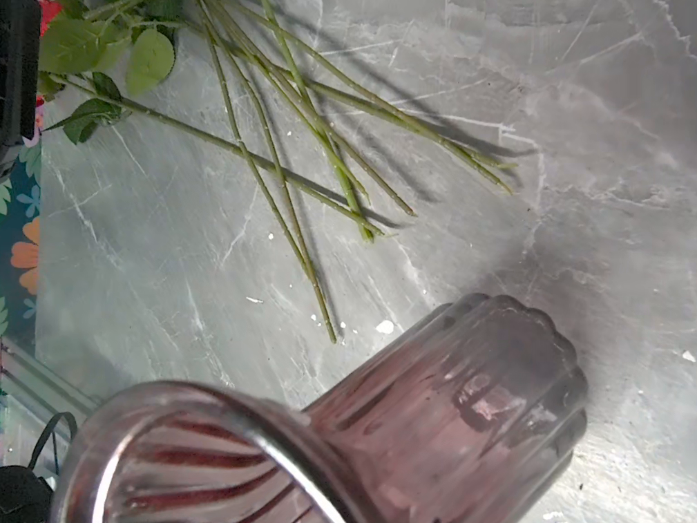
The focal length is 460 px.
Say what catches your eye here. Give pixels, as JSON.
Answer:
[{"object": "pink vase", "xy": [467, 401]}]

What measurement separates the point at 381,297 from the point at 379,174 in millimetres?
77

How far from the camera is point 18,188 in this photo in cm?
64.9

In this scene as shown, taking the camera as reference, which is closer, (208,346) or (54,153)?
(208,346)

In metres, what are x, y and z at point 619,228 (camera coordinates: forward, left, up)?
(0.230, -0.142, 0.016)

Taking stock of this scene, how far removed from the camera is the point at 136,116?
47.9 cm

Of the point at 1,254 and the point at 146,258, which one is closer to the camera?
the point at 146,258

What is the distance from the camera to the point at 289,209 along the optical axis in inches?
14.27

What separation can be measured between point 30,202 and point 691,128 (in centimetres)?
73.1

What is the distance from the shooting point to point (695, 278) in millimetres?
209

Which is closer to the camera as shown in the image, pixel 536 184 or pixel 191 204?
pixel 536 184

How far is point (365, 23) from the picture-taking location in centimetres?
32.1

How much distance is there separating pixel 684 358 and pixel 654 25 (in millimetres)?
153

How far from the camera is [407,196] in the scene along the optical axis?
304 millimetres

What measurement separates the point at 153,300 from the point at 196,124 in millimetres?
164

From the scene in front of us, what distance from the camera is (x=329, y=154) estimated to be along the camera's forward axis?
33.7 centimetres

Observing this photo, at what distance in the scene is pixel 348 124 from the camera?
330mm

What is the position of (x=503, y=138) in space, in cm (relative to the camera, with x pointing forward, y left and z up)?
(26.6, -9.1, 6.6)
